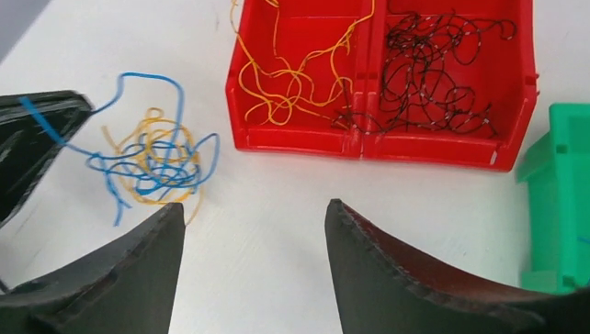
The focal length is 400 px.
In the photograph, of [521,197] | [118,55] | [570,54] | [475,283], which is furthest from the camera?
[118,55]

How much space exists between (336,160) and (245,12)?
0.165 meters

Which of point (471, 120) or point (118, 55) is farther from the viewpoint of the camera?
point (118, 55)

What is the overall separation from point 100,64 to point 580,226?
529 millimetres

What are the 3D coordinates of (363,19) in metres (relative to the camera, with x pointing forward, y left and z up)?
(0.340, -0.057, 0.125)

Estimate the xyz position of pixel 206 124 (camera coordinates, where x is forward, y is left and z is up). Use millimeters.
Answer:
(432, 99, 47)

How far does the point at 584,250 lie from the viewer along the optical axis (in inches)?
13.25

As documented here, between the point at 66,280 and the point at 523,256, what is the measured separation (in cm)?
36.2

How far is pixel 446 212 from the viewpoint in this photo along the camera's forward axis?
36.6 centimetres

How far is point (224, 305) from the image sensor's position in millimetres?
372

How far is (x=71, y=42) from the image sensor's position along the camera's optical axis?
1.647ft

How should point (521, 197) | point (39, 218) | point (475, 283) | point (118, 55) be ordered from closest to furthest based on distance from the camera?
1. point (475, 283)
2. point (521, 197)
3. point (39, 218)
4. point (118, 55)

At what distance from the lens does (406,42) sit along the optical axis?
0.400 meters

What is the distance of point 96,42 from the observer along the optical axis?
0.494 meters

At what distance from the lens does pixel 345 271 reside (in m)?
0.118

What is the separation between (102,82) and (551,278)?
49.0cm

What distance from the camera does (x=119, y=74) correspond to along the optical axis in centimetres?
47.3

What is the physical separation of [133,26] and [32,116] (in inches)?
13.59

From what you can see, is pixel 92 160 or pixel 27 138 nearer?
pixel 27 138

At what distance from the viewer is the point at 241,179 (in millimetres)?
406

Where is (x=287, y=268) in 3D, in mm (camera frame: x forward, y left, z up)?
(374, 8, -95)

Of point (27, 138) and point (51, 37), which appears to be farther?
point (51, 37)

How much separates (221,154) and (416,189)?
7.74 inches
